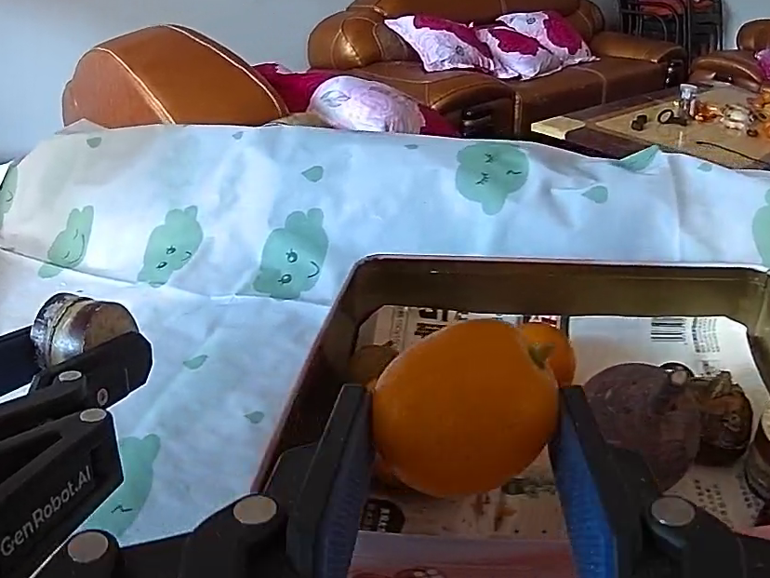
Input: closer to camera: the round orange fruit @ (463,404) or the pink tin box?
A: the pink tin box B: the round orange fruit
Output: B: the round orange fruit
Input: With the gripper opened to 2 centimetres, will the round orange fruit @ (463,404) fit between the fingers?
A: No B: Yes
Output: A: No
